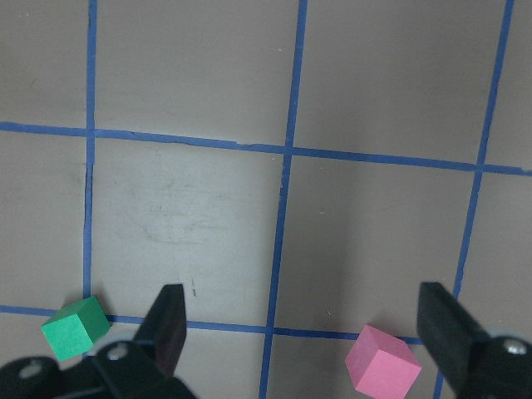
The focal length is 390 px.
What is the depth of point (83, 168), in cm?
46.4
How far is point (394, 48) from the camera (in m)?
0.46
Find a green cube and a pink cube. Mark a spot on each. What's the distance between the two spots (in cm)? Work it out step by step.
Green cube: pixel (71, 332), depth: about 44.9 cm
Pink cube: pixel (383, 366), depth: about 46.2 cm
Gap in the image plane: about 36.8 cm
Depth gap = 46.2 - 44.9 = 1.3 cm
Straight-line distance = sqrt(gap in the image plane^2 + depth gap^2) = sqrt(36.8^2 + 1.3^2) = 36.8 cm
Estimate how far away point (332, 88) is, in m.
0.46
